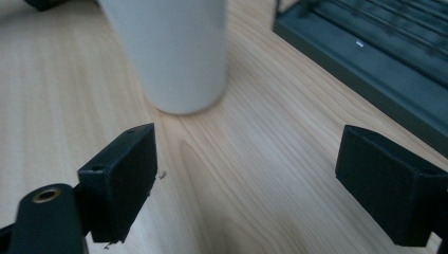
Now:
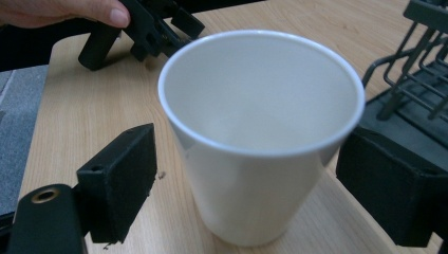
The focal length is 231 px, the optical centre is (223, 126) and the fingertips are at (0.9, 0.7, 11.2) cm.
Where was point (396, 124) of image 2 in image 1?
[311, 19]
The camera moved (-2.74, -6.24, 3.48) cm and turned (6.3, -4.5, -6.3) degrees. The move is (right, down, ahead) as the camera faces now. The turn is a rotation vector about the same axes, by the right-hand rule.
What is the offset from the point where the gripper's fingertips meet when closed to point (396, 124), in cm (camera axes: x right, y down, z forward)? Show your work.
Same point in image 1: (311, 19)
Lens distortion: small
With the camera's turn undone = (311, 19) rotated by (-6.3, 4.5, 6.3) degrees = (338, 56)
Parallax in y = 56 - 124 = -68 px
Pixels from centre = 56 - 126 = -70 px
Depth = (focal length * move down - pixels from centre * move ahead) / parallax = (231 * (-6.24) - (-70) * 3.48) / (-68) = (-1441.44 - (-243.6)) / (-68) = -1197.84 / (-68) = 17.6 cm
Right of the camera ≈ 13.4 cm
Down from the camera ≈ -0.2 cm
From the fingertips = (right, down, depth) - fingertips = (13.4, -0.2, 17.6) - (0.9, 0.7, 11.2) = (12.5, -0.9, 6.4) cm
Is that point where the fingertips would close? no
